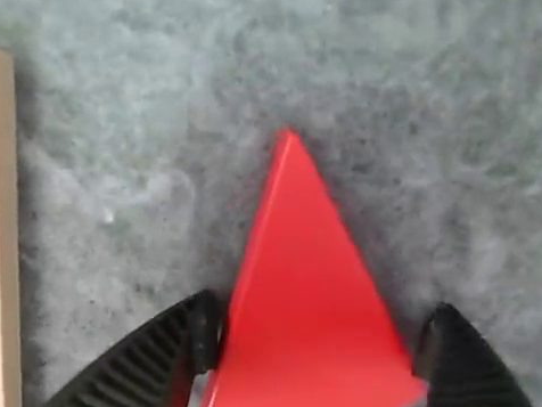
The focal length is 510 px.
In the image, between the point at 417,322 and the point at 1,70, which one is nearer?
the point at 1,70

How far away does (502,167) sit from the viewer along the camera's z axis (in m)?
0.105

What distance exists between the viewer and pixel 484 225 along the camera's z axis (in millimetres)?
109

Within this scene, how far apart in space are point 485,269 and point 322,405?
0.047 metres

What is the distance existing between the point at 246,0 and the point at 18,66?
4.7cm

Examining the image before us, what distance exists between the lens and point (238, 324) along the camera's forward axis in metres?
0.107

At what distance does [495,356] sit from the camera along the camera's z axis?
0.099m

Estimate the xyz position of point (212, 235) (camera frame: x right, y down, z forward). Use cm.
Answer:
(-1.3, 0.7, 11.1)

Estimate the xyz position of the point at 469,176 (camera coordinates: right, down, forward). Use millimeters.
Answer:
(40, -5, 106)

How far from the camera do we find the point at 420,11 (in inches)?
3.90

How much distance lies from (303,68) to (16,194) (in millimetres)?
65

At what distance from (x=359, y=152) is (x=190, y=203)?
3.7 centimetres

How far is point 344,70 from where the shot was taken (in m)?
0.102

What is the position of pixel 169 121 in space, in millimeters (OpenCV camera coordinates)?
(-21, -17, 104)

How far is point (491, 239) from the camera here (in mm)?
110

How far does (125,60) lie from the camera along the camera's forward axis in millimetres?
102

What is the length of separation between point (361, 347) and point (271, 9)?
72 millimetres

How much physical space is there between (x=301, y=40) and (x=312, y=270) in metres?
0.045

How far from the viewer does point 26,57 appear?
103 millimetres
